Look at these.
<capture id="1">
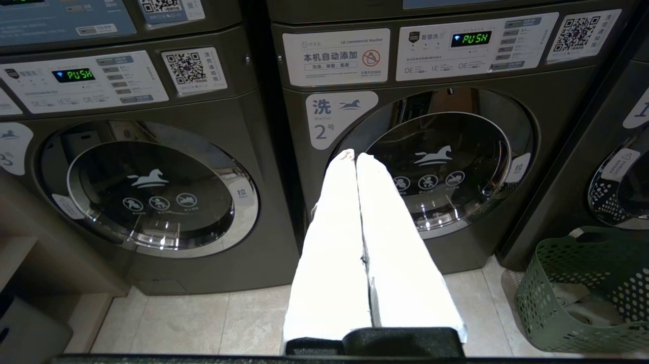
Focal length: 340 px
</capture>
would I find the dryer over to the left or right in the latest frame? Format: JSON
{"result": "right"}
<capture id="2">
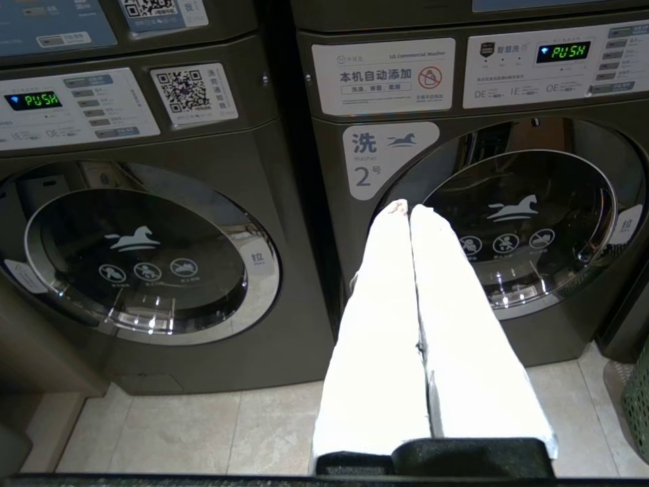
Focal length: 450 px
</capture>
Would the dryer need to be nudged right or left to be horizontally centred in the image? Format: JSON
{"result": "left"}
